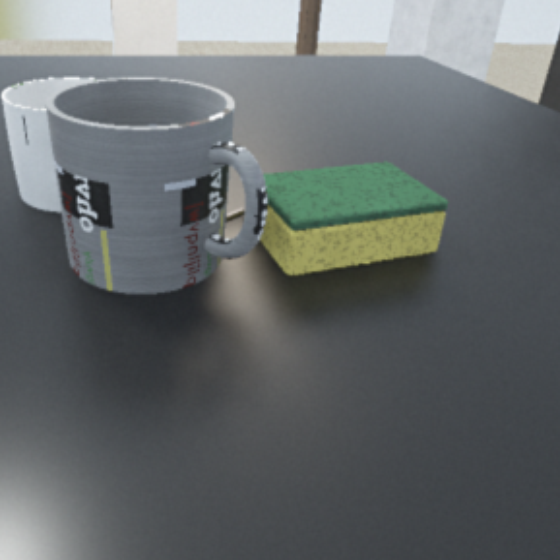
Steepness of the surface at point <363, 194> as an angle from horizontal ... 0 deg
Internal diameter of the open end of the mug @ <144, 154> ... 81 mm
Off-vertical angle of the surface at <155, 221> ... 2 deg
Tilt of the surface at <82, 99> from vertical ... 1 deg
